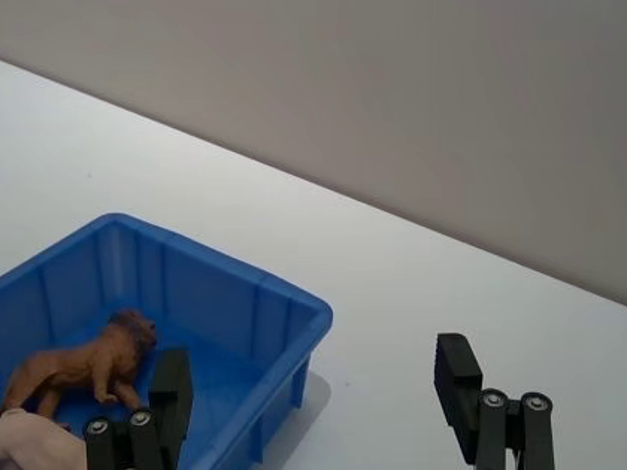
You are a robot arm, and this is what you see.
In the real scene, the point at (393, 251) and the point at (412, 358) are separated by 129 mm, point to point.
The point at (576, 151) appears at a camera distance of 479 mm.
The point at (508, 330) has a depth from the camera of 467 mm.
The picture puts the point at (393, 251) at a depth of 535 mm.
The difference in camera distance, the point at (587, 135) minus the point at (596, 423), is 69 mm.
